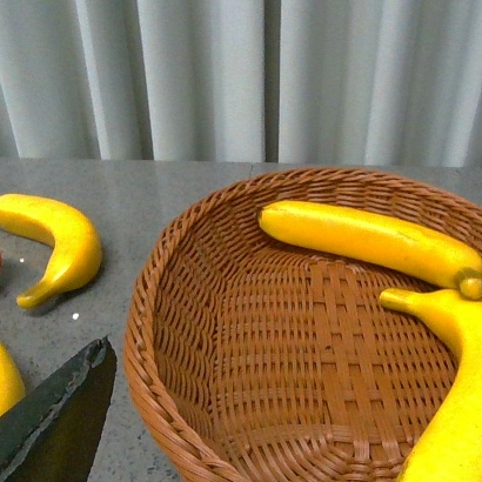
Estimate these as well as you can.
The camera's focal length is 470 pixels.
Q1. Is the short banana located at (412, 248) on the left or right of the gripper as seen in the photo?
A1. Right

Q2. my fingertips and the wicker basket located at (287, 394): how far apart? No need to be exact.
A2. 19 cm

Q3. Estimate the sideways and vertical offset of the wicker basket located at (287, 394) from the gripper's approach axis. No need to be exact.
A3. Right: 1 cm, down: 14 cm

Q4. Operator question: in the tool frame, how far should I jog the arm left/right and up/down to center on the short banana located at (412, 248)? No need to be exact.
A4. Right: 11 cm, down: 11 cm

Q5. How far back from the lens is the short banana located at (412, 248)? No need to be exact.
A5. 34 cm

